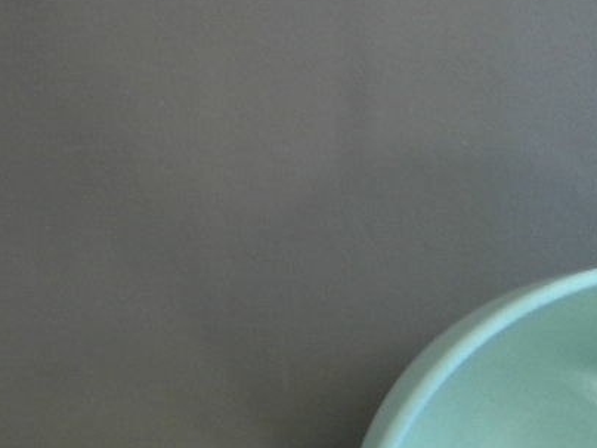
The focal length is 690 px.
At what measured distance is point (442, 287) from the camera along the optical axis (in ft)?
0.663

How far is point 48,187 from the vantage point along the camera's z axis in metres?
0.194

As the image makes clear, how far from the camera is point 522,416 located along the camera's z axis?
0.192 metres

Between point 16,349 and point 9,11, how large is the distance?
0.095m

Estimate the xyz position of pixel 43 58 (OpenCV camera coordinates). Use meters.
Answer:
(-0.072, -0.047, 0.191)

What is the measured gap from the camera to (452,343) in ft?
0.602

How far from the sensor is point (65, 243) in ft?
0.640

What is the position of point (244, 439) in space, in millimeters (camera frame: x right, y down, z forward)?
(-16, 62, 202)

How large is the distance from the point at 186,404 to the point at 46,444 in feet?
0.135

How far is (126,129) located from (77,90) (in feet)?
0.057

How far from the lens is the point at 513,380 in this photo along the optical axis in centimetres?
18.9

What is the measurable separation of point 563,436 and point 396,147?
0.093 meters

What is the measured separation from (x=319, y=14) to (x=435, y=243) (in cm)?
7.4

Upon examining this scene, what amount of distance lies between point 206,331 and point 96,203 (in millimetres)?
48

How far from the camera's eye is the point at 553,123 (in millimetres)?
201

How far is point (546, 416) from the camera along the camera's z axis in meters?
0.192

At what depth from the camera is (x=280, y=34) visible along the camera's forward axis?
19.5 centimetres

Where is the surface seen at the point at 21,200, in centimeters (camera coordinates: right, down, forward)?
(-7.8, -0.7, 19.4)
